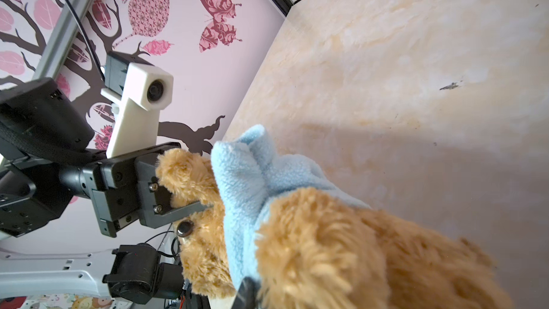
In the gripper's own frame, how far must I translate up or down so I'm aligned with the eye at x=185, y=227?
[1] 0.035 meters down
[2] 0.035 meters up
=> 1
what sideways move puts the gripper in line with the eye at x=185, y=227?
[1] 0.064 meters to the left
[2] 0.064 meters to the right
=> 1
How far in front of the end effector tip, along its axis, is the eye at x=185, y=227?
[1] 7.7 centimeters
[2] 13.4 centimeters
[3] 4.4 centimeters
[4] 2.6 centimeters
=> 1
